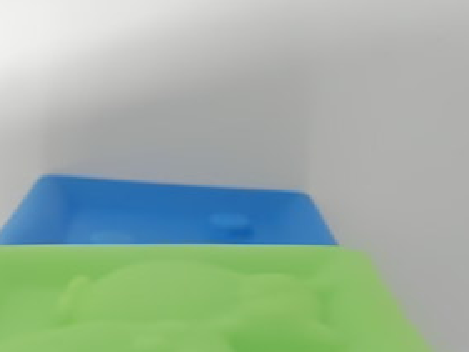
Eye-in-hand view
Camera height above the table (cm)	16.1
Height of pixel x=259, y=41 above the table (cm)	0.0
